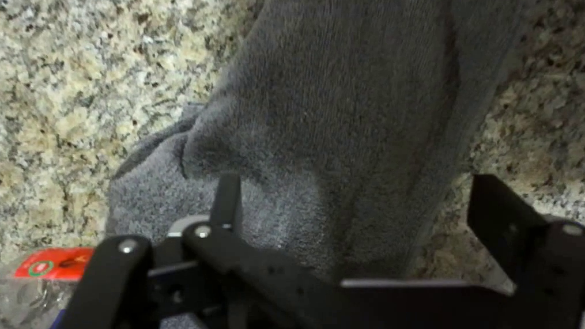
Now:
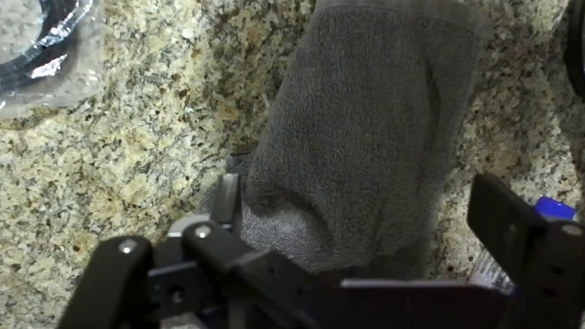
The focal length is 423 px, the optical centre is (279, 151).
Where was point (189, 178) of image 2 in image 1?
[136, 123]
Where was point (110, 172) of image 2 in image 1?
[46, 99]
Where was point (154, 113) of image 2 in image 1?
[106, 37]
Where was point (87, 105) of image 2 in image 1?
[30, 13]
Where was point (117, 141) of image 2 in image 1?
[59, 63]
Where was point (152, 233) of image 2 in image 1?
[85, 180]
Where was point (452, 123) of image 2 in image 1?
[470, 113]
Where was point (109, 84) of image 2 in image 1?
out of view
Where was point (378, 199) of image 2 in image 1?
[350, 187]
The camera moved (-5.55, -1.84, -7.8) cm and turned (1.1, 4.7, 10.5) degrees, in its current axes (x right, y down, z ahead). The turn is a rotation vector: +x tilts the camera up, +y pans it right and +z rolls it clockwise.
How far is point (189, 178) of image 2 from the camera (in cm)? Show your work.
Match in image 1: (136, 123)
Lens distortion: small
Corrected for the turn = (136, 123) rotated by (-1.1, -4.7, -10.5) degrees = (94, 161)
Shift in x = 94 − 189 = -95 px
Pixels from centre = 94 − 279 = -185 px
Depth = (focal length × move right − pixels from centre × move ahead) / shift = (423 × (-5.55) − (-185) × (-7.8)) / (-95) = (-2347.65 − 1443) / (-95) = -3790.65 / (-95) = 39.9 cm
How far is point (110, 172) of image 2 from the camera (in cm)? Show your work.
Match in image 1: (46, 99)
Lens distortion: small
Corrected for the turn = (46, 99) rotated by (-1.1, -4.7, -10.5) degrees = (-6, 153)
Shift in x = -6 − 110 = -116 px
Pixels from centre = -6 − 279 = -285 px
Depth = (focal length × move right − pixels from centre × move ahead) / shift = (423 × (-5.55) − (-285) × (-7.8)) / (-116) = (-2347.65 − 2223) / (-116) = -4570.65 / (-116) = 39.4 cm
